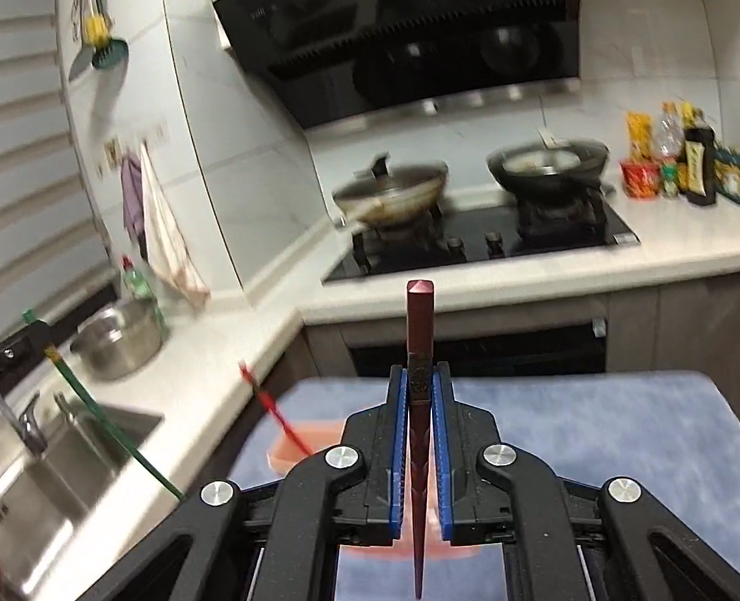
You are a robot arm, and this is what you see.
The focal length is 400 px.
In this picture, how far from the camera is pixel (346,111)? Approx. 115.2 cm.
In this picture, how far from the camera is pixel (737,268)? Approx. 57.6 cm.
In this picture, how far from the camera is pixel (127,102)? Approx. 79.4 cm.
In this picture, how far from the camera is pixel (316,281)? Approx. 102.8 cm.
